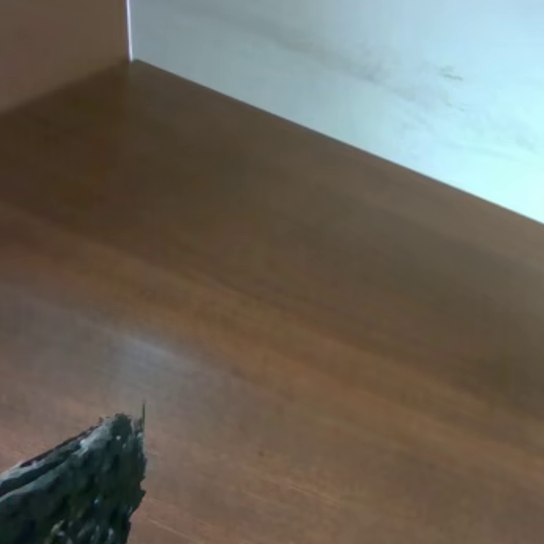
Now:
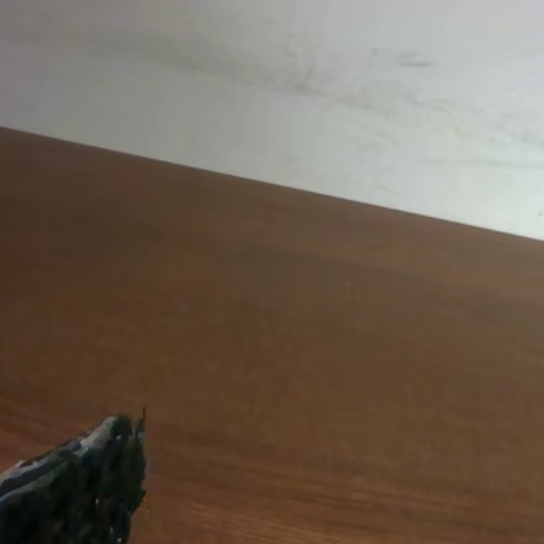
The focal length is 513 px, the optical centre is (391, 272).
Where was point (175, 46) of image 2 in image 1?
[286, 32]
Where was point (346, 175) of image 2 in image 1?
[390, 142]
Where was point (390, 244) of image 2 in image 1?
[412, 199]
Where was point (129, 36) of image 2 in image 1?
[255, 19]
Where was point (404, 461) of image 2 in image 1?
[400, 326]
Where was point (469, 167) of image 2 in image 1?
[476, 153]
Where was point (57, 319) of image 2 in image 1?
[217, 219]
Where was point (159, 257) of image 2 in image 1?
[267, 186]
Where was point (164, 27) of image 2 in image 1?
[281, 17]
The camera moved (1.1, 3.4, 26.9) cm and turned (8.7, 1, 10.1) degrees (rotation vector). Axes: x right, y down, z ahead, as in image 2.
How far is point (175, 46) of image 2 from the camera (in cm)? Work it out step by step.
Match in image 1: (286, 32)
Lens distortion: small
With the camera's turn undone = (286, 32) rotated by (-8.7, -1, -10.1) degrees = (251, 141)
Disparity in y = 141 − 46 = 95 px
Pixels from centre = 141 − 272 = -131 px
Depth = (focal length × move down − pixels from centre × move ahead) / disparity = (513 × 3.4 − (-131) × 26.9) / 95 = (1744.2 − (-3523.9)) / 95 = 5268.1 / 95 = 55.5 cm
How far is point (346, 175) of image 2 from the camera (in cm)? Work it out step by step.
Match in image 1: (390, 142)
Lens distortion: small
With the camera's turn undone = (390, 142) rotated by (-8.7, -1, -10.1) degrees = (366, 225)
Disparity in y = 225 − 175 = 50 px
Pixels from centre = 225 − 272 = -47 px
Depth = (focal length × move down − pixels from centre × move ahead) / disparity = (513 × 3.4 − (-47) × 26.9) / 50 = (1744.2 − (-1264.3)) / 50 = 3008.5 / 50 = 60.2 cm
